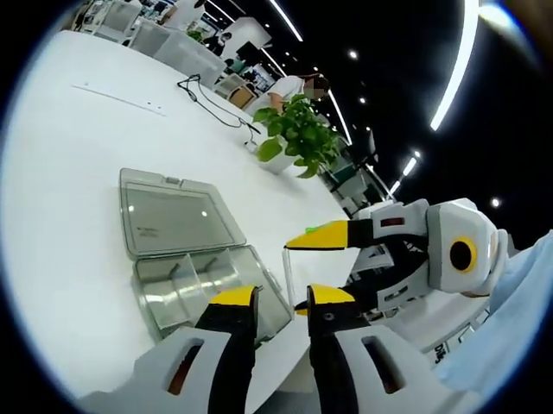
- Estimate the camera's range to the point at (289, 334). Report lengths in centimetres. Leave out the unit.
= 23.5
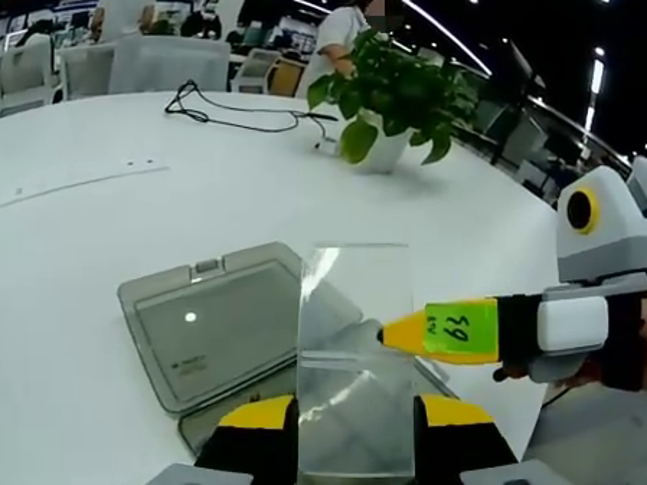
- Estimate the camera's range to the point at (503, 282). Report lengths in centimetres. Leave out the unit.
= 43.8
